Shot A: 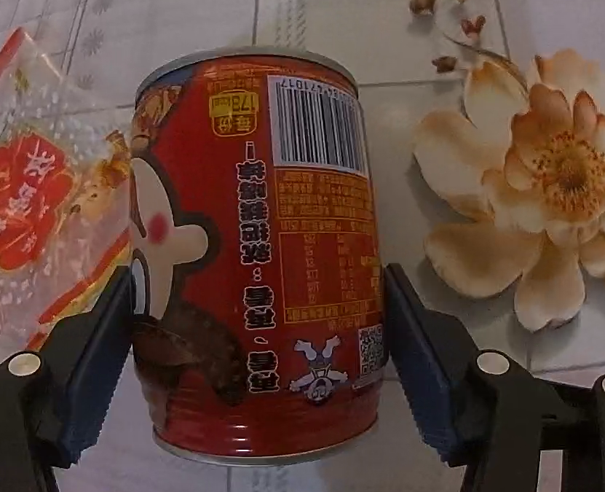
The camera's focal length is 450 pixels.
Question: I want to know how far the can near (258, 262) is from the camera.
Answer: around 9.2 centimetres

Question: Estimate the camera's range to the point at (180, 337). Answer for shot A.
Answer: around 9.3 centimetres

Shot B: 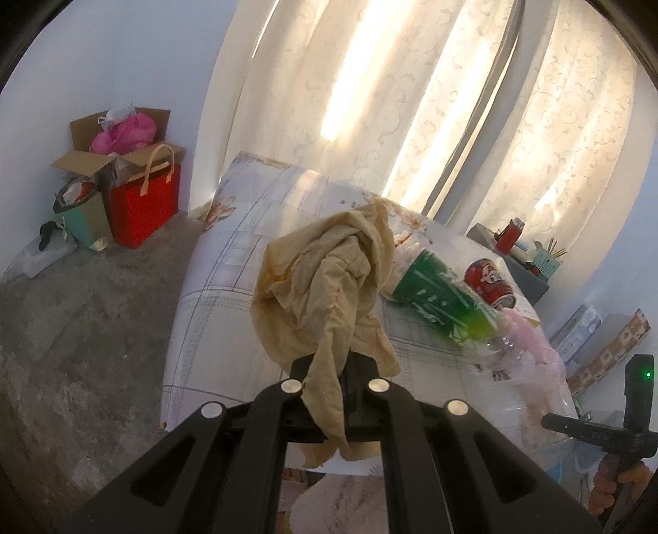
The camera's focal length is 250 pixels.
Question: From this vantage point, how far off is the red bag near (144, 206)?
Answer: around 72.8 centimetres

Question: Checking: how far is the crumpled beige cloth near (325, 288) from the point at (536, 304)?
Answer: around 159.6 centimetres

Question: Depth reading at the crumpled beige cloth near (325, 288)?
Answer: around 10.4 centimetres

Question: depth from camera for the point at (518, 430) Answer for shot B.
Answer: around 18.4 centimetres

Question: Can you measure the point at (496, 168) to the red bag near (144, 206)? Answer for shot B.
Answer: around 144.7 centimetres

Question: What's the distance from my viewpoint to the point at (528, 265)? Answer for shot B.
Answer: around 98.6 centimetres

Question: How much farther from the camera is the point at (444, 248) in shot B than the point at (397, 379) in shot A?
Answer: 33.5 centimetres

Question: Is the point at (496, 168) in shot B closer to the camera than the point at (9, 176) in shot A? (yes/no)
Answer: no

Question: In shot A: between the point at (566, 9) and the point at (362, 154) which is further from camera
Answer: the point at (566, 9)

